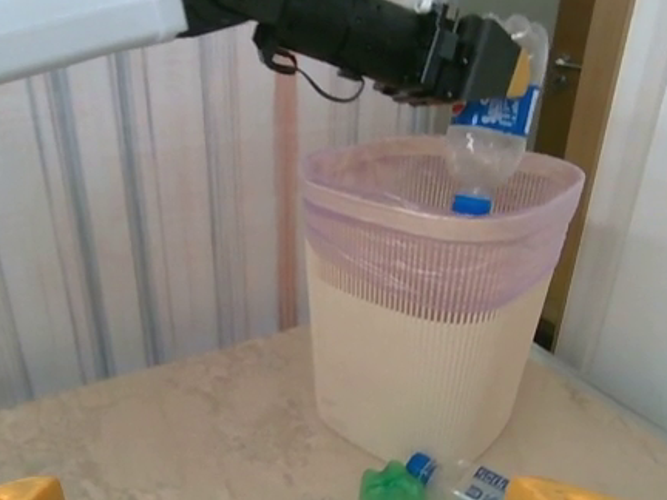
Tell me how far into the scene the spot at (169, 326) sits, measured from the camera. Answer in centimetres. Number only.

88.2

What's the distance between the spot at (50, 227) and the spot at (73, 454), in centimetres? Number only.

28.5

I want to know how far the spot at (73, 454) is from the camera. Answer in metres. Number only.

0.649

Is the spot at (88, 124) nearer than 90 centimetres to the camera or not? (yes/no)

Yes

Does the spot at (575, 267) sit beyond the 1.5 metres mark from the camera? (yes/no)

No

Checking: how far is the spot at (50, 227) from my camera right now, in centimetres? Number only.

74.5

